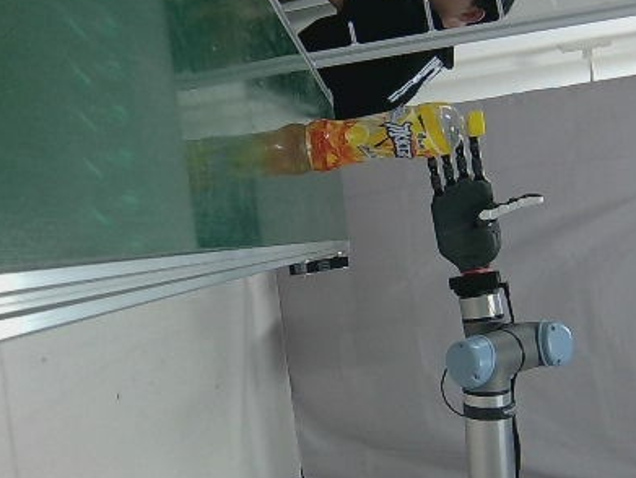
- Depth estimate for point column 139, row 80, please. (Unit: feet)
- around 1.1ft
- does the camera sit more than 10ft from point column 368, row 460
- no
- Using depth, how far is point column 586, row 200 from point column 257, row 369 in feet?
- around 2.6ft
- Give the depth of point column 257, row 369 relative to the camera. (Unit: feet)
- around 4.6ft
